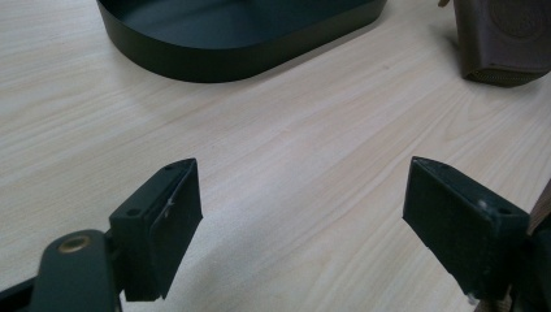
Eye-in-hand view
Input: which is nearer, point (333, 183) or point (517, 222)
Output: Point (517, 222).
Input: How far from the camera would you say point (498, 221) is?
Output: Approximately 0.062 m.
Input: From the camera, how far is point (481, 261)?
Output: Approximately 0.065 m.
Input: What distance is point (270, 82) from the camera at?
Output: Approximately 0.214 m.
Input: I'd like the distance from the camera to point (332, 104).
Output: Approximately 0.214 m.
